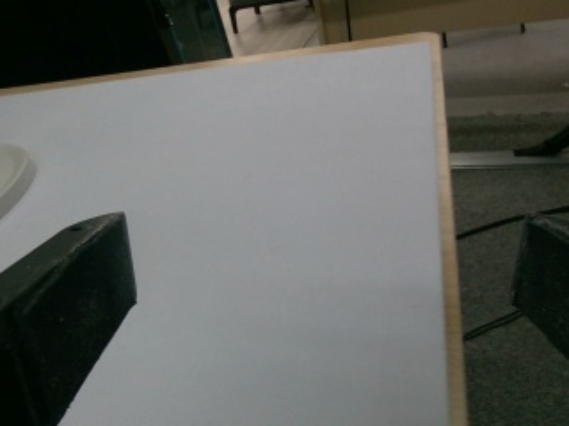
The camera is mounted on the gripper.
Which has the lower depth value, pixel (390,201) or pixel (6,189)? Pixel (390,201).
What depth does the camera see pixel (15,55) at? 1.348 metres.
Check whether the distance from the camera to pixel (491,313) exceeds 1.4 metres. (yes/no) No.
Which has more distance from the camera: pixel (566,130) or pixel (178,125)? Pixel (566,130).
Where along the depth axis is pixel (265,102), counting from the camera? 0.350 metres.
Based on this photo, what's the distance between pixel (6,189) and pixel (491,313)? 1.049 metres.
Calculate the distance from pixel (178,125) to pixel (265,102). 0.083 metres.
